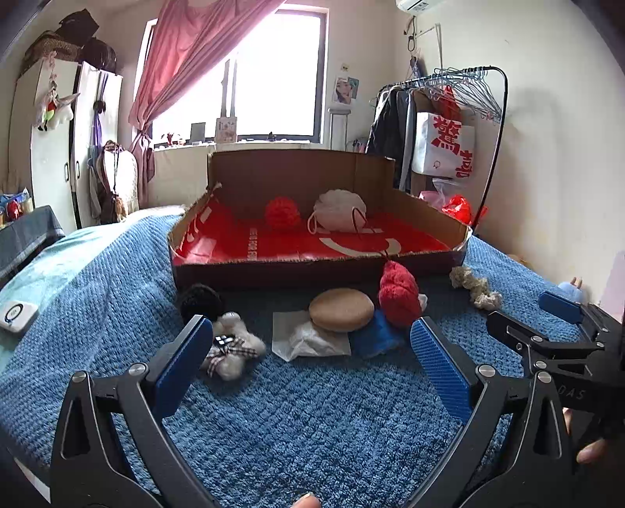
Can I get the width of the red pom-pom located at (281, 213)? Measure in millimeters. 59
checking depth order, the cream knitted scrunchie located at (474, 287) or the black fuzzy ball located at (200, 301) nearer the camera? black fuzzy ball
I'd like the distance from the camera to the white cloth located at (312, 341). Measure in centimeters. 17.5
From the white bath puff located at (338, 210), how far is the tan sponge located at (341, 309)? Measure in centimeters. 23.9
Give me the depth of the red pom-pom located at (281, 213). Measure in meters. 0.384
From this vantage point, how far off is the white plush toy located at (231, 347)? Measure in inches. 6.1
